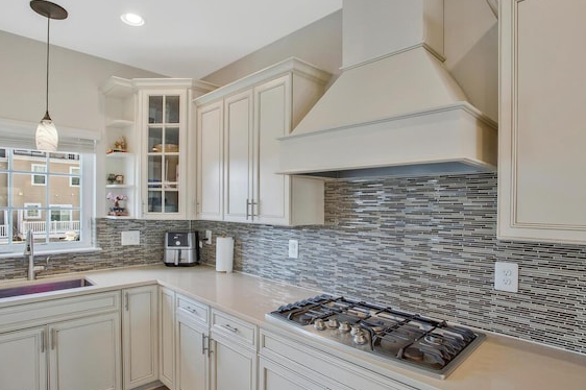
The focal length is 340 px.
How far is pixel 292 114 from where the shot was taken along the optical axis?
6.70 ft

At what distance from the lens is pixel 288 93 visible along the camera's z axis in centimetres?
205

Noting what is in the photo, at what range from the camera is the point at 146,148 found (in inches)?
110

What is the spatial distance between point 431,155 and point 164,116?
7.37 ft

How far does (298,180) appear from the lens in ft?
6.82

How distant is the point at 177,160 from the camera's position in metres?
2.82

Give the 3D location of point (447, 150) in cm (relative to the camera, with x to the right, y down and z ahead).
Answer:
(55, -16, 124)

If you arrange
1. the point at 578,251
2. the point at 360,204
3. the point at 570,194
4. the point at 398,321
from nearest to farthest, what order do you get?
the point at 570,194, the point at 578,251, the point at 398,321, the point at 360,204

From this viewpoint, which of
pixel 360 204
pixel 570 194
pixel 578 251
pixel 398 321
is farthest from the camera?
pixel 360 204

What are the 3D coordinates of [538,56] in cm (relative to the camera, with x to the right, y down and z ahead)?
(82, -46, 115)

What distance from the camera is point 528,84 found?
1171 mm

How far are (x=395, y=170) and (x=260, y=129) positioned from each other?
927 millimetres

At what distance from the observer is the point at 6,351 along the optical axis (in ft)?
6.46

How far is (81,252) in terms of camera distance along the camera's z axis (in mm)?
2718

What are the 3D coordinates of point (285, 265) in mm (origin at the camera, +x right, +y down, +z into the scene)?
(-56, 494, 2426)

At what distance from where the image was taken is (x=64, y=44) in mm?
2577

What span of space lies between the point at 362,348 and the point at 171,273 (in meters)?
1.87

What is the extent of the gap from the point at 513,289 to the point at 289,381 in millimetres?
1050

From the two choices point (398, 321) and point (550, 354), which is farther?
point (398, 321)

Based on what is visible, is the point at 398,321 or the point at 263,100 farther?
the point at 263,100

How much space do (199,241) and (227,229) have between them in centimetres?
42

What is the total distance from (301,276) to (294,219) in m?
0.49

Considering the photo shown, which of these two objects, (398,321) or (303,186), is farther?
(303,186)
